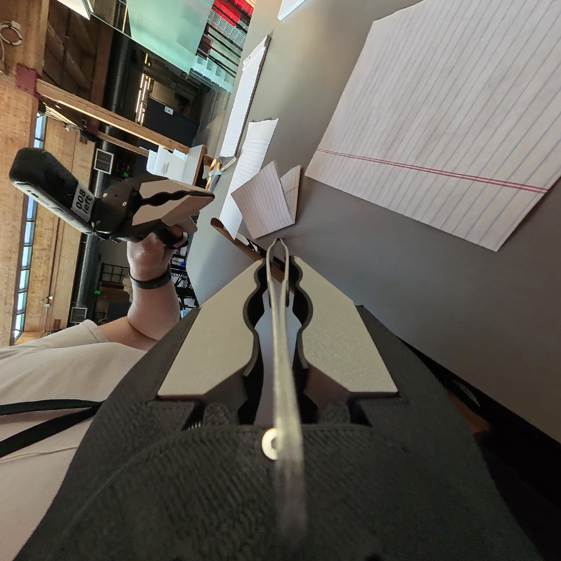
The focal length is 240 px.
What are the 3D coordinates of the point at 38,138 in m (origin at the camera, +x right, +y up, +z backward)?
(-5.024, 2.950, -4.885)

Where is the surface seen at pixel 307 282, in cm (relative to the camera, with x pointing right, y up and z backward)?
(1.2, -0.1, -10.9)

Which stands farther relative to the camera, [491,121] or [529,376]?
[491,121]

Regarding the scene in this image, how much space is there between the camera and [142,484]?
0.045m

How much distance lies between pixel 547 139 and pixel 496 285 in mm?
62

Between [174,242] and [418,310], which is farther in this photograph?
[174,242]

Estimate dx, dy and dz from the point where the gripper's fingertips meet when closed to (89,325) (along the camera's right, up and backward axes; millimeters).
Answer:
(-337, -94, -263)

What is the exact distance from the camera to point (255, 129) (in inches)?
15.43

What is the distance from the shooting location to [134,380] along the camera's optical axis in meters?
0.068

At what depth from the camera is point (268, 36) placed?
41.0 centimetres

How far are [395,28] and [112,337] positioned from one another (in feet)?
1.804

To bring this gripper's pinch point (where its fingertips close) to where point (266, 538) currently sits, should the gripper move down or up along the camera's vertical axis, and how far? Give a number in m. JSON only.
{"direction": "down", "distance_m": 0.056}

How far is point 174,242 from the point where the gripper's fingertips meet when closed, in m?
0.217

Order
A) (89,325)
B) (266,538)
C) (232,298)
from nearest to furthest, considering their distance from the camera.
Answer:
(266,538) → (232,298) → (89,325)

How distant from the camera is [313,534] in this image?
39 millimetres

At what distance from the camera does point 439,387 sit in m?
0.065

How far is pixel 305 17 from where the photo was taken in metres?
0.311

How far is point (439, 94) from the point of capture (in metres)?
0.139

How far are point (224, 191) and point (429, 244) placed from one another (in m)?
0.442

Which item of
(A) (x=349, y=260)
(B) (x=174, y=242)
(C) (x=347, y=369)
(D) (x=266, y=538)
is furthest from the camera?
(B) (x=174, y=242)

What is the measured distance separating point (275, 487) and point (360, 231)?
157mm

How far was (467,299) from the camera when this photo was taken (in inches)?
4.30

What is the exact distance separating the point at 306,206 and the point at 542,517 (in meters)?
0.226

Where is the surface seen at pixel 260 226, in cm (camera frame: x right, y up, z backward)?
(-2.5, 6.8, -29.5)

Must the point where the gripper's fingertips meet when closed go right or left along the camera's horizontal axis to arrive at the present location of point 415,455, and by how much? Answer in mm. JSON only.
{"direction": "right", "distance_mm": 30}

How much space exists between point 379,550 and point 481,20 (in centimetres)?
22.3

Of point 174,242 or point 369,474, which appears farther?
point 174,242
